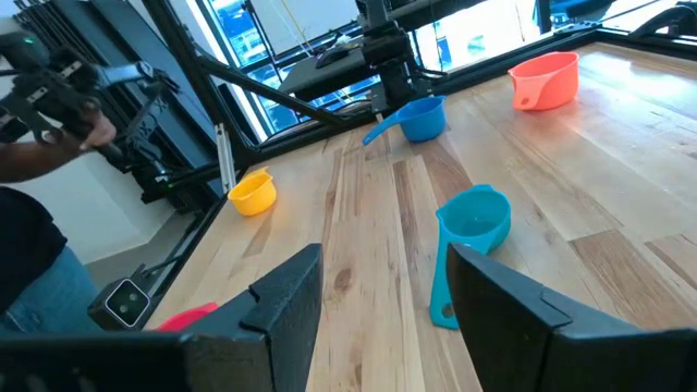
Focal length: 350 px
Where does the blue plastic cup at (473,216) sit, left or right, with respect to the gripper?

right

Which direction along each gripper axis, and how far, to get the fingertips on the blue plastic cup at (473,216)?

right 3.8 inches, down 2.9 inches, forward 8.0 inches

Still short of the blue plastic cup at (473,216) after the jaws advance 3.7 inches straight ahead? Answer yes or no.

yes

